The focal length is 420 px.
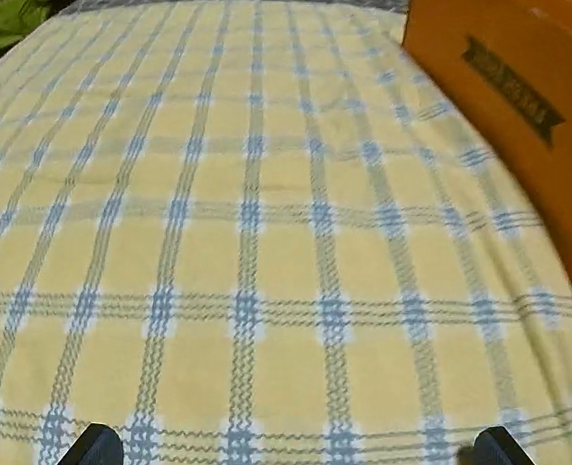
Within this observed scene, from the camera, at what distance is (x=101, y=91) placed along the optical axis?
9.73 inches

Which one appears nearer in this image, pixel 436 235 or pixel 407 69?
pixel 436 235

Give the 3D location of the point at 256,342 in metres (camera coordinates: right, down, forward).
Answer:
(-0.009, 0.035, 0.131)

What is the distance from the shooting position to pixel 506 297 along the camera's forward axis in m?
0.15

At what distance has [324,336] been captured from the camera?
0.438 ft

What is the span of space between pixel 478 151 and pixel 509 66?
0.05m

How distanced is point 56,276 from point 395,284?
128 millimetres

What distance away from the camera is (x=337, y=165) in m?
0.20

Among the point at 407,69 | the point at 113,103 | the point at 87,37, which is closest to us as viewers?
the point at 113,103

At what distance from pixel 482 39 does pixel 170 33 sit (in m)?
0.24

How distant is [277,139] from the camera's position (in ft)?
0.68

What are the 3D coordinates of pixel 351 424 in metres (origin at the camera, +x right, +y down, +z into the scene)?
(0.019, 0.055, 0.113)

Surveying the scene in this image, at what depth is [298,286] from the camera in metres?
0.15

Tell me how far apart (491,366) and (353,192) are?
0.09 meters

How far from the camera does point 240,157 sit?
0.20 m

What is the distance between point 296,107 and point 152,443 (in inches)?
7.36

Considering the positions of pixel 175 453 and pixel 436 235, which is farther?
pixel 436 235

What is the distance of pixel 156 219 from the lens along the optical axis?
0.546 ft

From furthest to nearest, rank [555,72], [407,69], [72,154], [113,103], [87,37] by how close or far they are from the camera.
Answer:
1. [87,37]
2. [407,69]
3. [113,103]
4. [72,154]
5. [555,72]

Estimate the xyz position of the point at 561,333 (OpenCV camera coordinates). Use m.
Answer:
(0.108, 0.035, 0.136)

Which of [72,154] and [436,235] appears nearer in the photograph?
[436,235]

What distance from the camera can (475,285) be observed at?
15.1 cm

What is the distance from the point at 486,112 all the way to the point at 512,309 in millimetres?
124
